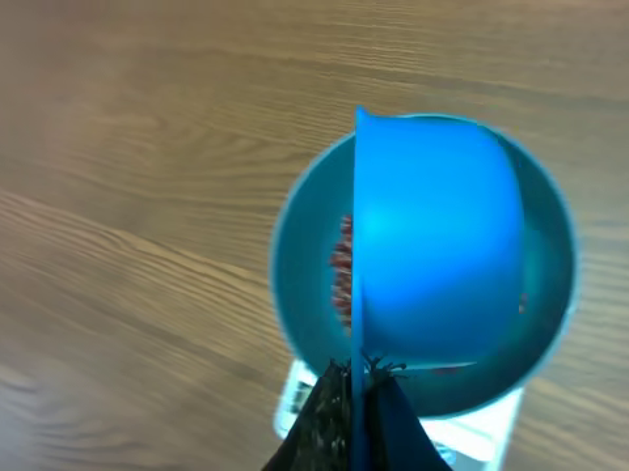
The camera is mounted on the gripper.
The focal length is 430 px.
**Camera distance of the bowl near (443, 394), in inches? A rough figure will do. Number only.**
9

